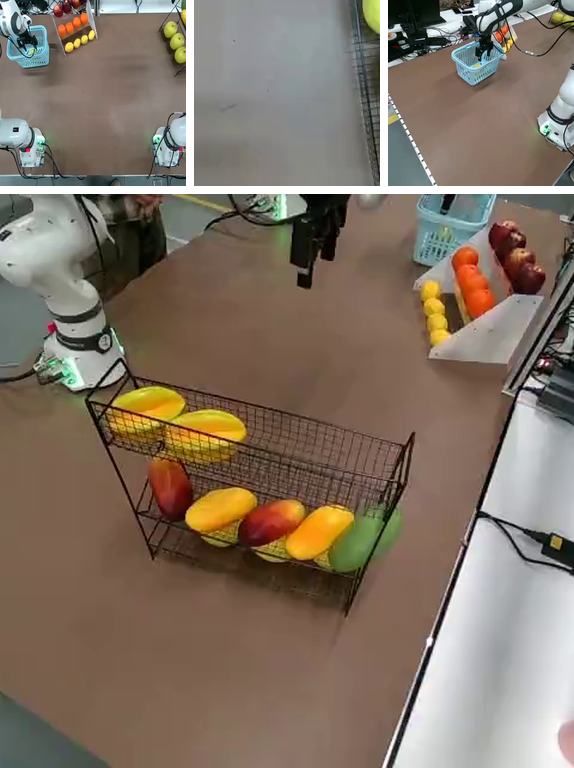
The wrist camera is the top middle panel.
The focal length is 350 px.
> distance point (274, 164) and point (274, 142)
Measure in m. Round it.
0.04 m
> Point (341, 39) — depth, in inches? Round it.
23 in
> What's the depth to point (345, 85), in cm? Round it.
59 cm
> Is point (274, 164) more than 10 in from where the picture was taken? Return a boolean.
True
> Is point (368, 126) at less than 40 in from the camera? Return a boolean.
True
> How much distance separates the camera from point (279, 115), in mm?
591 mm
